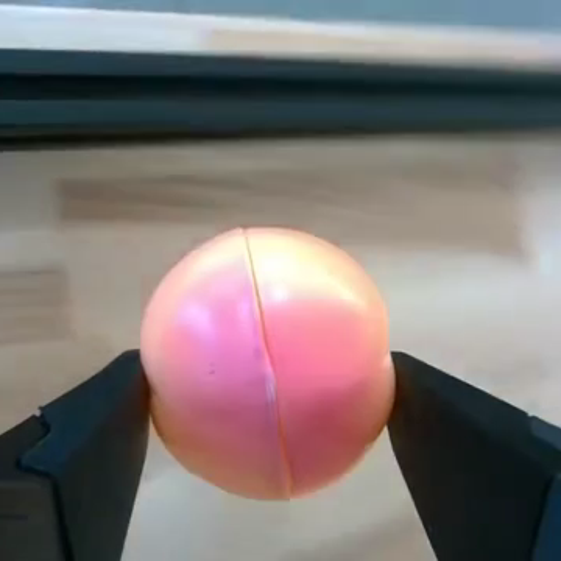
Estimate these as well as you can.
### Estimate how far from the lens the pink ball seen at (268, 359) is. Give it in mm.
85 mm

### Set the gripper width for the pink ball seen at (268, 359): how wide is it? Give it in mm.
45 mm

